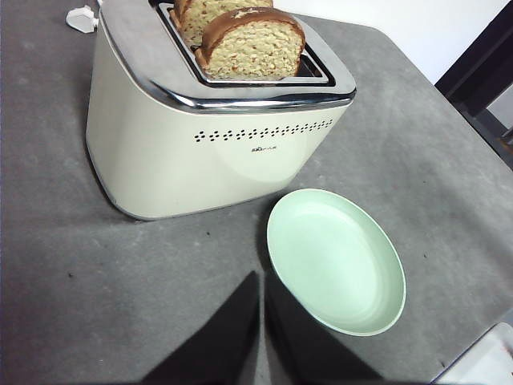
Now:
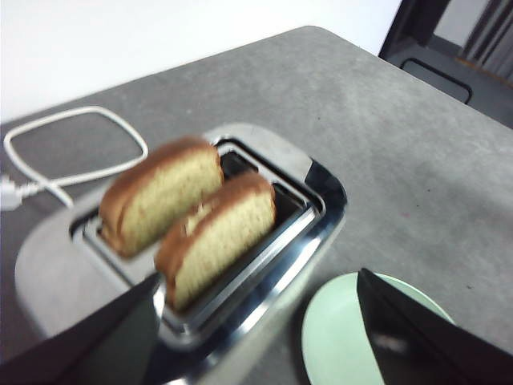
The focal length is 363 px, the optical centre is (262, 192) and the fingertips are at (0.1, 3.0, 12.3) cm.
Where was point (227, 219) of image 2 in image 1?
[266, 31]
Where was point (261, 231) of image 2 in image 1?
[282, 74]
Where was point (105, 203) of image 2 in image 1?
out of view
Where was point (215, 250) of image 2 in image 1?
[247, 50]
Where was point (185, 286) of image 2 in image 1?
[216, 65]
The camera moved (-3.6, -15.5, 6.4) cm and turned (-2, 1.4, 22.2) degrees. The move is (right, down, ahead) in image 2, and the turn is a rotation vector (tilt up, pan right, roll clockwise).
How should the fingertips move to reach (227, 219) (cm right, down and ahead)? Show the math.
Match in image 1: (266, 31)
Lens distortion: small
Without the rotation = (266, 31) rotated by (2, -1.4, -22.2) degrees = (193, 28)
Parallax in y = 28 - 219 = -191 px
Pixels from centre = 28 - 192 = -164 px
Depth = (focal length × move down - pixels from centre × move ahead) / parallax = (363 × (-15.5) - (-164) × 6.4) / (-191) = (-5626.5 - (-1049.6)) / (-191) = -4576.9 / (-191) = 24.0 cm
Right of the camera = (x - centre x) × depth / focal length = (227 - 262) × 24.0 / 363 = -2.3 cm
Down from the camera = (y - centre y) × depth / focal length = (219 - 192) × 24.0 / 363 = 1.8 cm
From the fingertips = (right, down, depth) - fingertips = (-2.3, 1.8, 24.0) - (0.1, 3.0, 12.3) = (-2.4, -1.2, 11.7) cm
Would closing now pinch that exact spot? no
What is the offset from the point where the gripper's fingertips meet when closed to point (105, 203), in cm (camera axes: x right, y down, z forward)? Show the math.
Match in image 1: out of view, so can't triangulate
Depth ≈ 24.0 cm
Right of the camera = (x - centre x) × depth / focal length = (105 - 262) × 24.0 / 363 = -10.4 cm
Down from the camera = (y - centre y) × depth / focal length = (203 - 192) × 24.0 / 363 = 0.7 cm
From the fingertips = (right, down, depth) - fingertips = (-10.4, 0.7, 24.0) - (0.1, 3.0, 12.3) = (-10.5, -2.3, 11.7) cm
Would closing now pinch that exact spot? no
